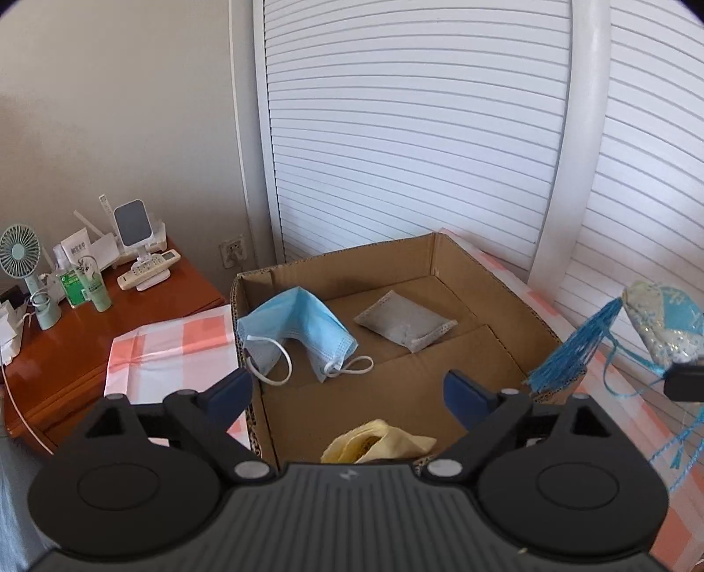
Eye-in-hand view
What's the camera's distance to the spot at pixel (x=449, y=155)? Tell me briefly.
It's about 484 mm away.

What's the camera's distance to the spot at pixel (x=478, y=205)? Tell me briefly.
It's about 490 mm away.

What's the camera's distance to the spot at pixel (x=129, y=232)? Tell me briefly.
It's about 512 mm away.

